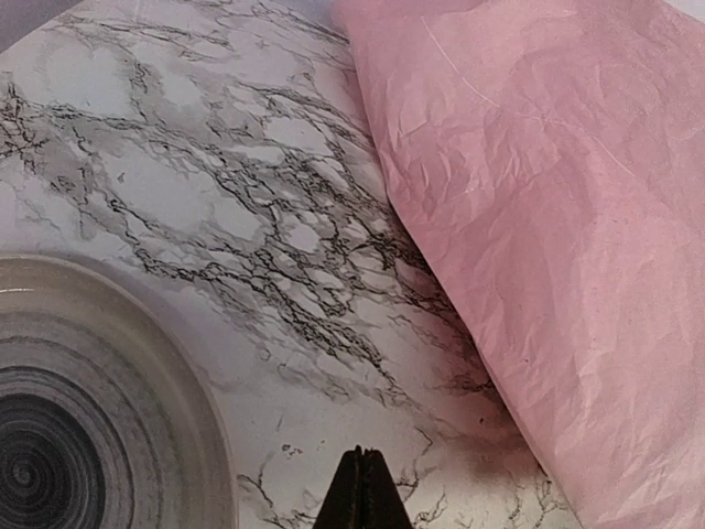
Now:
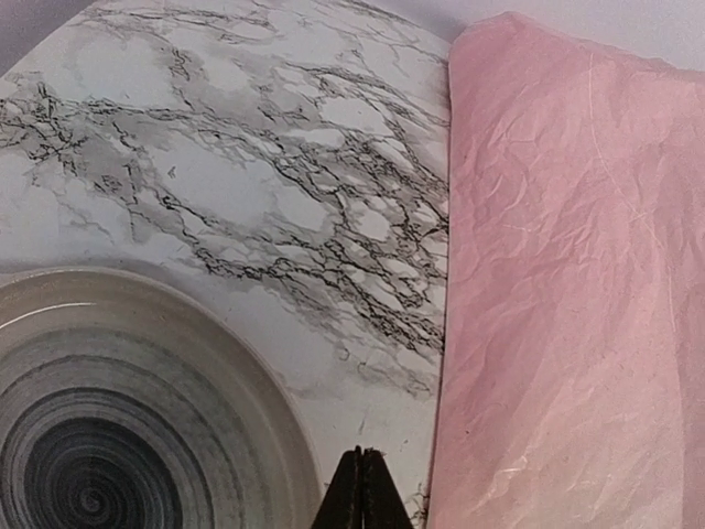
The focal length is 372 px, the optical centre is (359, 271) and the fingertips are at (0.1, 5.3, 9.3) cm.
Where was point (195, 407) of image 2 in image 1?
[123, 391]
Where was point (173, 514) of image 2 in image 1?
[97, 489]
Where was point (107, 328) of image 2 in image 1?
[49, 314]
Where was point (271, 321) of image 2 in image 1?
[199, 319]
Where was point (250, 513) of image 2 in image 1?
[168, 494]
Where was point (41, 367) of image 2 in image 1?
out of view
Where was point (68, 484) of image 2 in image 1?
[4, 456]
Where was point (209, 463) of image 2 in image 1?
[132, 444]
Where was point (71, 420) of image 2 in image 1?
[10, 396]
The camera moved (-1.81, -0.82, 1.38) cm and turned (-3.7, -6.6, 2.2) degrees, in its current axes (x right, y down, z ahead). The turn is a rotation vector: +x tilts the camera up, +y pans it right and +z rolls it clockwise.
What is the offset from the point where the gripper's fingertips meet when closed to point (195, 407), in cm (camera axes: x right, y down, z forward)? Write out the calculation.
Match in image 1: (123, 391)
Lens distortion: too large to triangulate
Estimated depth ≈ 13.3 cm
Right of the camera ≈ -6.6 cm
Down from the camera ≈ 5.4 cm
From the fingertips = (right, down, depth) − fingertips = (-6.6, 5.4, 13.3) − (0.1, 5.3, 9.3) = (-6.7, 0.1, 4.0) cm
Between the fingers? no
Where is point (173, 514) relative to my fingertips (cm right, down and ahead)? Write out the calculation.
Match in image 1: (97, 489)
Lens distortion: too large to triangulate
Estimated depth ≈ 11.1 cm
Right of the camera ≈ -7.2 cm
Down from the camera ≈ 9.4 cm
From the fingertips = (right, down, depth) − fingertips = (-7.2, 9.4, 11.1) − (0.1, 5.3, 9.3) = (-7.3, 4.1, 1.8) cm
Between the fingers? no
